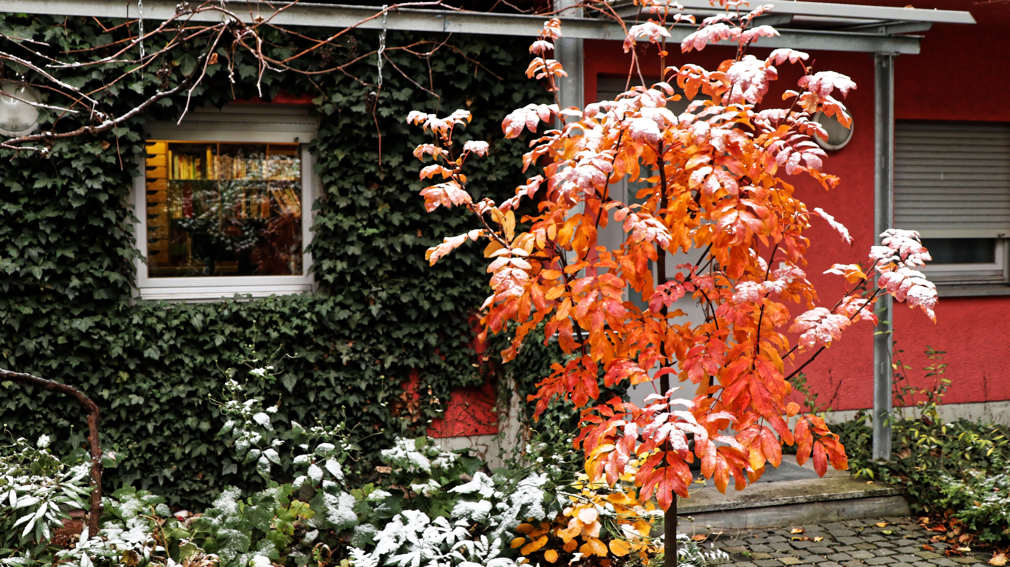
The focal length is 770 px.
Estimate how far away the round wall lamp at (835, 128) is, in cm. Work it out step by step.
Edges: (813, 136), (851, 136)
Physical span ~ 29.4 cm
Span in pixels = 851 - 813 = 38 px
Distance from the camera = focal length * physical span / span in pixels = 770 * 29.4 / 38 = 595.7 cm
